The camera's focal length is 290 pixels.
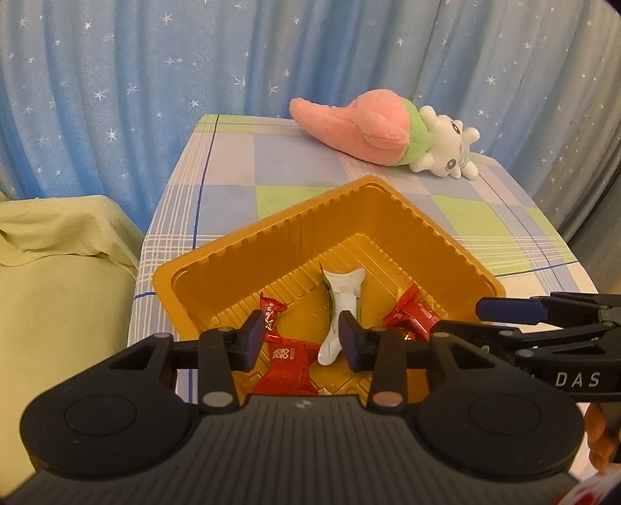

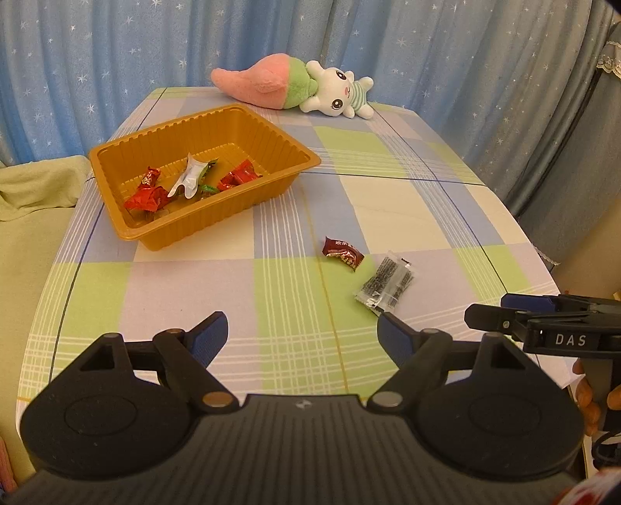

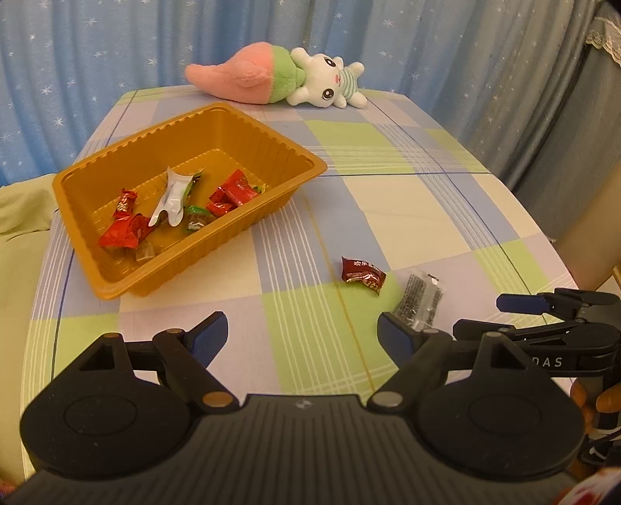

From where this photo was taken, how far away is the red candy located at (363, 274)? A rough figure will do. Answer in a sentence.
In this image, the depth of the red candy located at (363, 274) is roughly 29 centimeters.
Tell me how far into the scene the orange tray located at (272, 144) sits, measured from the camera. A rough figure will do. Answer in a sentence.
The orange tray located at (272, 144) is at a depth of 35 centimeters.
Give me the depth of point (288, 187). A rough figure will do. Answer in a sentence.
The z-distance from the camera to point (288, 187) is 29 centimeters.
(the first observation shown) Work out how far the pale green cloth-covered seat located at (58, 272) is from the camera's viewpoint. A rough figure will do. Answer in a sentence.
The distance between the camera and the pale green cloth-covered seat located at (58, 272) comes out to 59 centimeters.
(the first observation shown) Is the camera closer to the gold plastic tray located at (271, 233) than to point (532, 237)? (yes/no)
yes
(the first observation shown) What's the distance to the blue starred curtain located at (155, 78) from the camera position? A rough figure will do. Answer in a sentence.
Measured from the camera, the blue starred curtain located at (155, 78) is 51 centimeters away.
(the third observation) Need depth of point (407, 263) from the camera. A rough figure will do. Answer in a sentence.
The scene depth at point (407, 263) is 33 centimeters.
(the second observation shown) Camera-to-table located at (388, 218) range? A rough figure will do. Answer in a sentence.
The picture puts the table located at (388, 218) at a depth of 43 centimeters.
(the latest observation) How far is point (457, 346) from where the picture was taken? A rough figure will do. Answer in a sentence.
Measured from the camera, point (457, 346) is 9 centimeters away.
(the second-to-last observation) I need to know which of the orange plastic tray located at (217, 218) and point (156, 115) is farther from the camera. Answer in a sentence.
Of the two, the orange plastic tray located at (217, 218) and point (156, 115), the farther is point (156, 115).
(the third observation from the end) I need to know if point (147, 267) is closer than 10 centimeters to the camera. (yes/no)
no
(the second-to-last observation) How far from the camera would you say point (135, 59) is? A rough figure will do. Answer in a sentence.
Along the camera's viewing axis, point (135, 59) is 61 centimeters out.
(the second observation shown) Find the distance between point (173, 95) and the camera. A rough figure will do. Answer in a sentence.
The picture puts point (173, 95) at a depth of 63 centimeters.
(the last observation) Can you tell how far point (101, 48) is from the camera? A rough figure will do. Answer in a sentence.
Point (101, 48) is at a depth of 48 centimeters.
